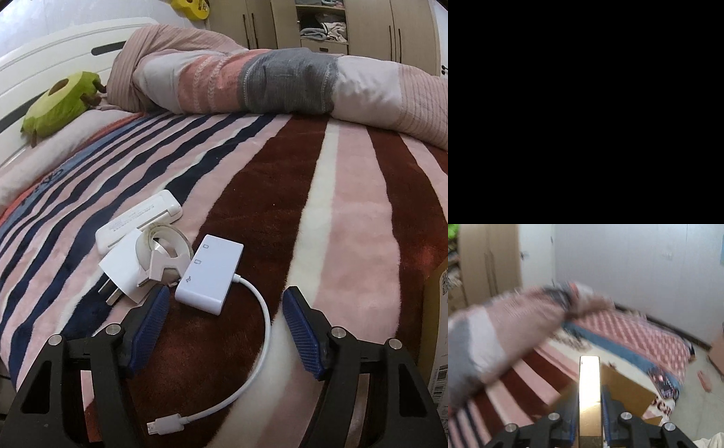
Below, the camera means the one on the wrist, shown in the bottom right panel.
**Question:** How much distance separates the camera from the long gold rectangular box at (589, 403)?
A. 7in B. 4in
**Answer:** B

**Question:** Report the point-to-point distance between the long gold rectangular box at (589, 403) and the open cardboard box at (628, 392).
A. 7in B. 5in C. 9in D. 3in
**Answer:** C

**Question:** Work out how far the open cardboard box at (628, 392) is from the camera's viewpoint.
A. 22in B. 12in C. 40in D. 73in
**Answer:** B

